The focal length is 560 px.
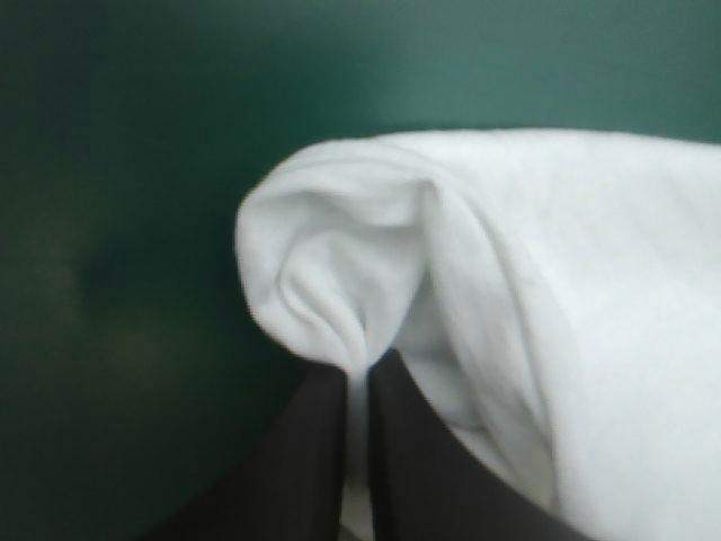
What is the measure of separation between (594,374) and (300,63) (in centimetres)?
8.5

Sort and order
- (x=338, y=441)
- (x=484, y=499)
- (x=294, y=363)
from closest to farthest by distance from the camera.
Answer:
(x=484, y=499) → (x=338, y=441) → (x=294, y=363)

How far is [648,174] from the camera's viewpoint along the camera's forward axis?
107mm

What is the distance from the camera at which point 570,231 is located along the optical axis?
0.359 feet

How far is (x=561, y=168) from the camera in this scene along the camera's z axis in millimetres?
106

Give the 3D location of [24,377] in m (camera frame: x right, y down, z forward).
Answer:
(-0.072, 0.029, 0.122)

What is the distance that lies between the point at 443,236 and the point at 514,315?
2.2 cm

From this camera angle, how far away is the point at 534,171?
0.106 metres

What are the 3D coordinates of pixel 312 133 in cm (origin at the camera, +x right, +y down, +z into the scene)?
(-0.9, -2.2, 11.0)

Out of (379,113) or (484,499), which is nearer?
(484,499)

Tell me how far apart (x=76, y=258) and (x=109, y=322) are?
15mm

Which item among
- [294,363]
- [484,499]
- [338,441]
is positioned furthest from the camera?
[294,363]

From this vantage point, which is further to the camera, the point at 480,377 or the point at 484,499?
the point at 480,377

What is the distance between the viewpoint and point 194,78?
0.105 m

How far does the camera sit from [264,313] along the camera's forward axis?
0.106 metres

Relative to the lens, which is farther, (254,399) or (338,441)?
(254,399)

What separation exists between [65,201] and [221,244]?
0.031 meters

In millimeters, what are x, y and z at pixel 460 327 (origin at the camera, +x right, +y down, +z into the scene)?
(20, 17, 109)

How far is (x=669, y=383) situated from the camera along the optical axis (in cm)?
11.9

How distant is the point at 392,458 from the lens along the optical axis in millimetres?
77

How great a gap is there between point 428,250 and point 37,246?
0.255 feet

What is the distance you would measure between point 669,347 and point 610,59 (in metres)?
0.061

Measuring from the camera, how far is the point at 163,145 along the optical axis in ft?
0.356
